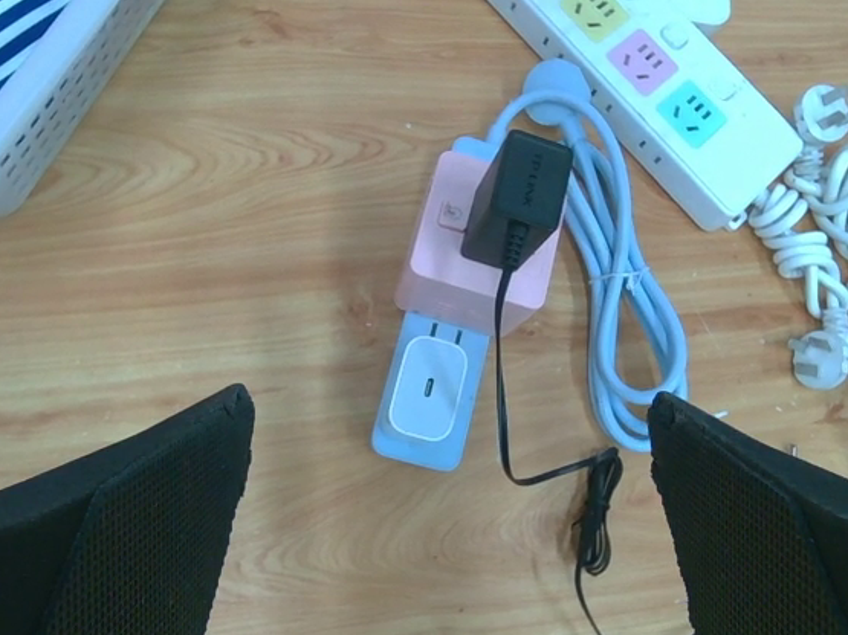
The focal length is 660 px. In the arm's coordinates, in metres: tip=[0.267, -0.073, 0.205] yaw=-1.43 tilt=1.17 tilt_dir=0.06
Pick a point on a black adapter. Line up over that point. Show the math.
Black adapter: pixel (521, 197)
Where the gripper would land: (385, 458)
Gap right in the image ≈ 0.035 m
Gap up in the image ≈ 0.083 m
Image right, in the arm's axes = (cos(yaw), sin(yaw)) = (cos(-1.43), sin(-1.43)) = (0.140, -0.990)
Image up, in the arm's axes = (-sin(yaw), cos(yaw)) = (0.990, 0.140)
Move = gap right × image right + gap up × image up = 0.035 × (0.140, -0.990) + 0.083 × (0.990, 0.140) = (0.087, -0.023) m
New position = tip + move = (0.267, -0.073) + (0.087, -0.023) = (0.354, -0.096) m
Length of the move = √(0.087² + (-0.023)²) = 0.090 m
Lined up before the move (within 0.02 m)? 0.090 ≥ 0.02, so no
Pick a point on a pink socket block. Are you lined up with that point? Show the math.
Pink socket block: pixel (440, 243)
Where the gripper would land: (385, 458)
Gap right in the image ≈ 0.014 m
Gap up in the image ≈ 0.083 m
Image right, in the arm's axes = (cos(yaw), sin(yaw)) = (cos(-1.43), sin(-1.43)) = (0.140, -0.990)
Image up, in the arm's axes = (-sin(yaw), cos(yaw)) = (0.990, 0.140)
Move = gap right × image right + gap up × image up = 0.014 × (0.140, -0.990) + 0.083 × (0.990, 0.140) = (0.084, -0.002) m
New position = tip + move = (0.267, -0.073) + (0.084, -0.002) = (0.351, -0.075) m
Length of the move = √(0.084² + (-0.002)²) = 0.084 m
Lined up (within 0.02 m)? 0.084 ≥ 0.02, so no
